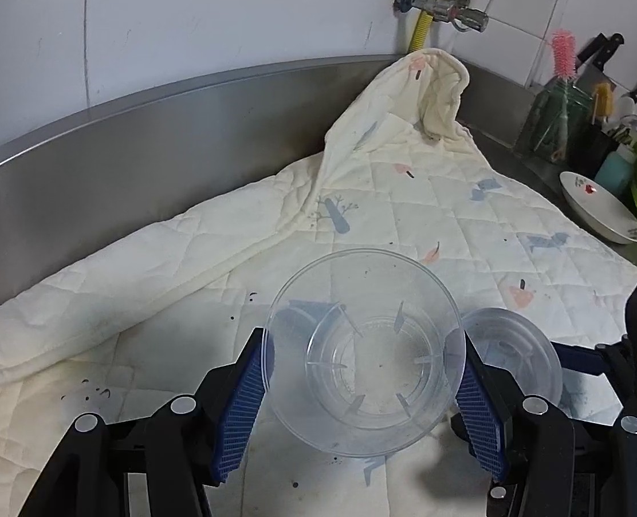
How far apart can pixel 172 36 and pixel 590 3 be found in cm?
86.1

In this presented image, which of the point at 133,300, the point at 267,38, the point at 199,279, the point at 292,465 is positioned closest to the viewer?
the point at 292,465

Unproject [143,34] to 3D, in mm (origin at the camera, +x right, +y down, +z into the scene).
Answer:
(-121, -144, 178)

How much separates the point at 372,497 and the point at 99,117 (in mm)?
266

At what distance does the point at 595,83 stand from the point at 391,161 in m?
0.615

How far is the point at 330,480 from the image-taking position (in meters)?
0.159

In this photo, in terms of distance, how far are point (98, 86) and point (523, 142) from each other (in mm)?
690

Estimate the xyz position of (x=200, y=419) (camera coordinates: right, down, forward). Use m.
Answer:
(-0.030, 0.040, 0.078)

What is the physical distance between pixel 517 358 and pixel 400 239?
0.474 feet

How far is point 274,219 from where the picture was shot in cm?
28.5

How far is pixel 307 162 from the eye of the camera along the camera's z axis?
1.132ft

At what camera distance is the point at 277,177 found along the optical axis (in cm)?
32.1

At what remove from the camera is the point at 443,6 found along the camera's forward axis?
1.058 feet

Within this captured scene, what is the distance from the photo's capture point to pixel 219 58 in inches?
9.43

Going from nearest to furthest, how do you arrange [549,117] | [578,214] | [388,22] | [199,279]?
1. [199,279]
2. [388,22]
3. [578,214]
4. [549,117]

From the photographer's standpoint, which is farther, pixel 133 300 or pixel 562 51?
pixel 562 51

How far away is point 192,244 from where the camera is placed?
0.243m

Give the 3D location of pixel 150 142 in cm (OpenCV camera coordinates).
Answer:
(-11.8, -7.8, 21.6)

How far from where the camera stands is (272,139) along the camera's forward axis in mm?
316

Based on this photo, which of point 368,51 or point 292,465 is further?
point 368,51

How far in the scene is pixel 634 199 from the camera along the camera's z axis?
17.25 inches

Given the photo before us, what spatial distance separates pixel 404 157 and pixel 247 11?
264 mm

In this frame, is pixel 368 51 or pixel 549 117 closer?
pixel 368 51
